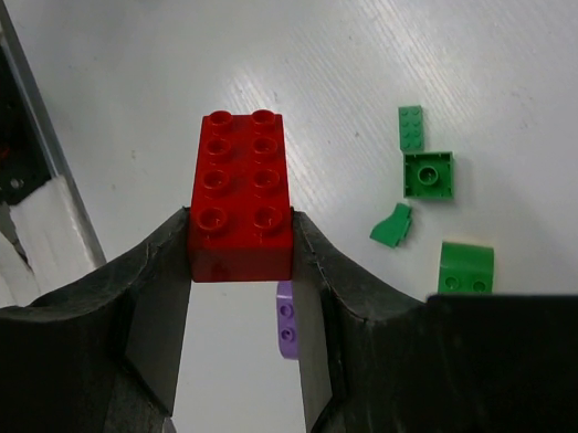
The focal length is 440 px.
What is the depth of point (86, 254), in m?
0.450
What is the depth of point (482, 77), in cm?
30.2
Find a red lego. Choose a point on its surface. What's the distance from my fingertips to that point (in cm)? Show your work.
Where the fingertips would meet: at (241, 219), depth ≈ 14.9 cm
Red lego: at (240, 239), depth ≈ 12.8 cm
Ahead = object depth − fingertip depth = 12.8 − 14.9 = -2.1 cm
Right of the fingertips ≈ 0.0 cm
Down from the fingertips ≈ 0.3 cm
Total distance = √(ahead² + right² + down²) = √((-2.1)² + 0.0² + 0.3²) = 2.1 cm
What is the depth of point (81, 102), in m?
0.471
